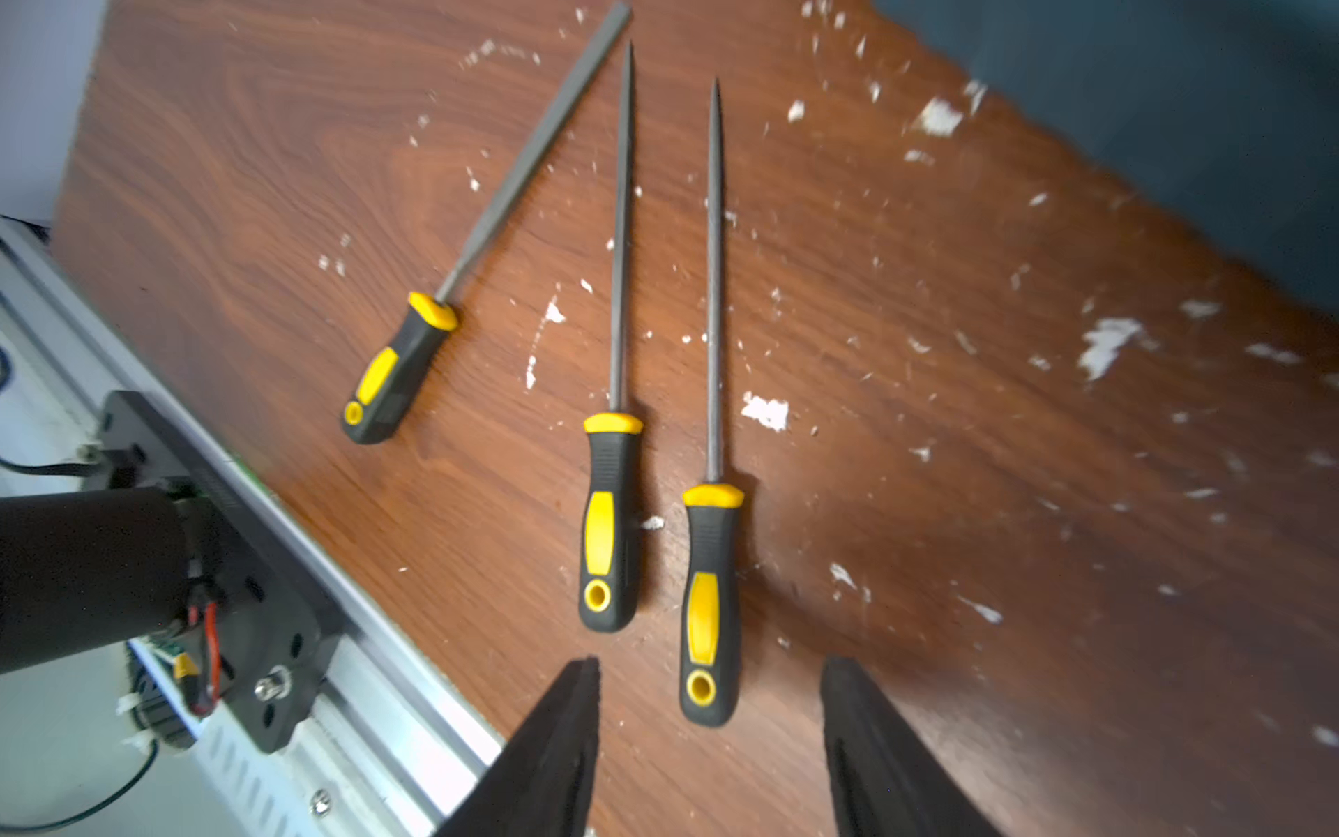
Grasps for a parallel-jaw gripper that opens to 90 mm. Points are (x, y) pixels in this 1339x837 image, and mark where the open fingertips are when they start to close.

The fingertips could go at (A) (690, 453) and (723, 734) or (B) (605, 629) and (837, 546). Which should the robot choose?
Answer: A

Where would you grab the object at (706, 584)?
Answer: [[681, 455], [743, 737]]

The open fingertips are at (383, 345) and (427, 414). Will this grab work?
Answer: Yes

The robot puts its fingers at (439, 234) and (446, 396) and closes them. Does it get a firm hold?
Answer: No

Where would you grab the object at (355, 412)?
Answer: [[418, 282], [472, 341]]

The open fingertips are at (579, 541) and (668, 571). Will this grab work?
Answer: Yes

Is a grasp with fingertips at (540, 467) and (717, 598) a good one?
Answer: No

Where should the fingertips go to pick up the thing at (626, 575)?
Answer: [[572, 511], [672, 517]]

